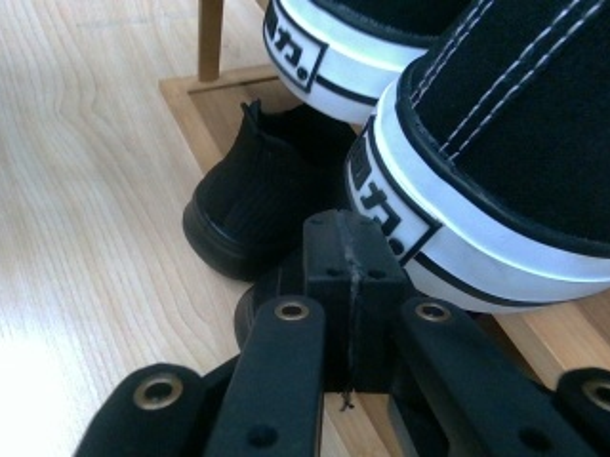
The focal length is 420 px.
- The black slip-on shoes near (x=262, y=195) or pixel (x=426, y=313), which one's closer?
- Pixel (x=426, y=313) is closest.
